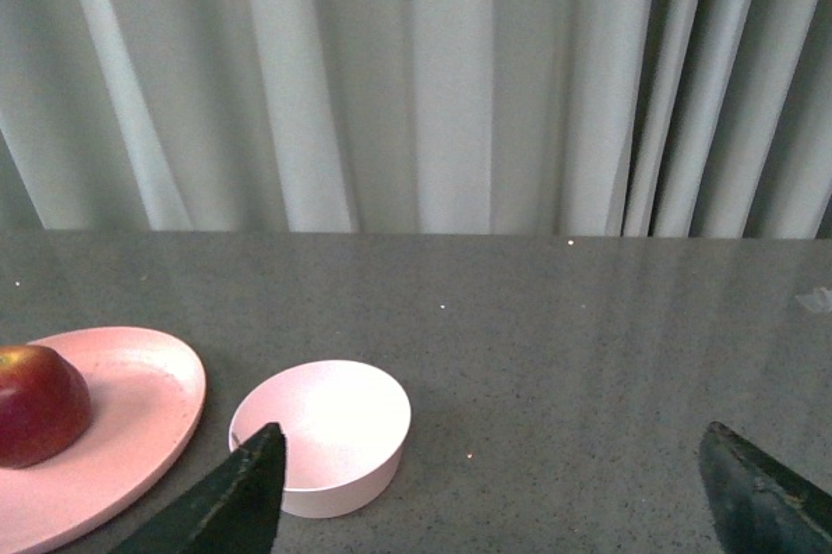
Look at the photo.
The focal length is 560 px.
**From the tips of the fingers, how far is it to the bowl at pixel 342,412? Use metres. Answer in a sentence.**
I estimate 0.362 meters.

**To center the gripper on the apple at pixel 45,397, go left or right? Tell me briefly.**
My answer: left.

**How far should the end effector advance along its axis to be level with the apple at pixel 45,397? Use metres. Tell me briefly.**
0.230 meters in the pointing direction.

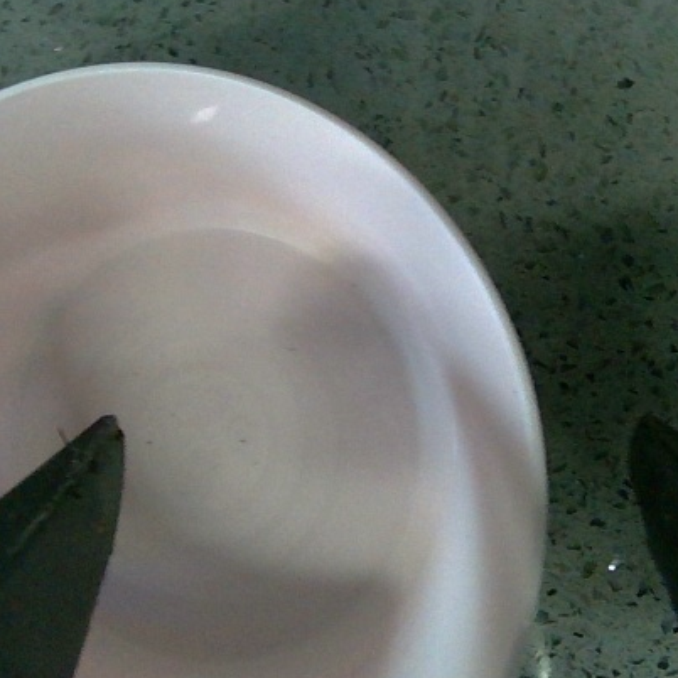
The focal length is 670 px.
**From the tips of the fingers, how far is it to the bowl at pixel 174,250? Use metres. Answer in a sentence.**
I estimate 0.063 meters.

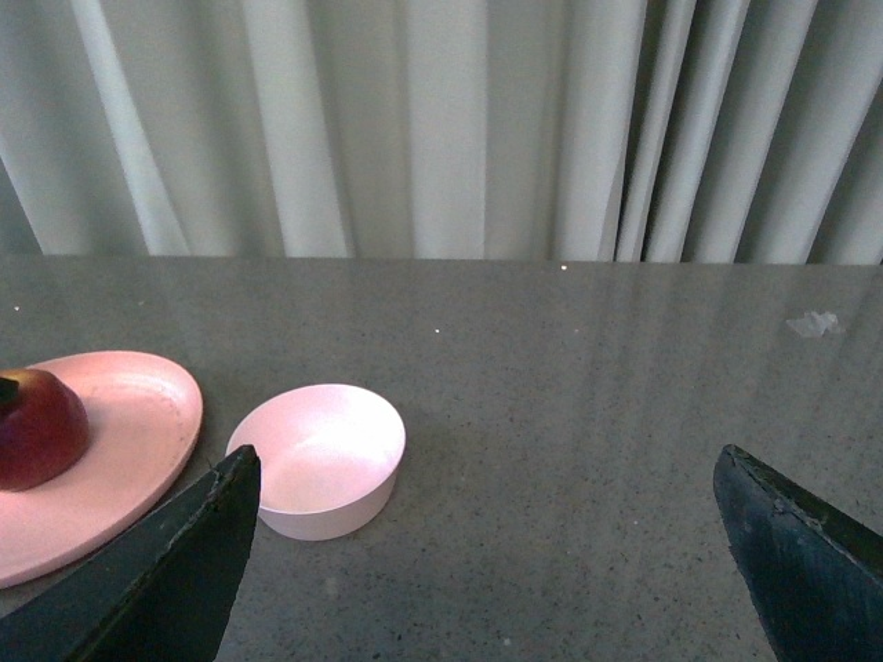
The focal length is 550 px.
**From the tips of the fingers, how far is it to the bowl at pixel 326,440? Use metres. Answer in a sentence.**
I estimate 0.361 meters.

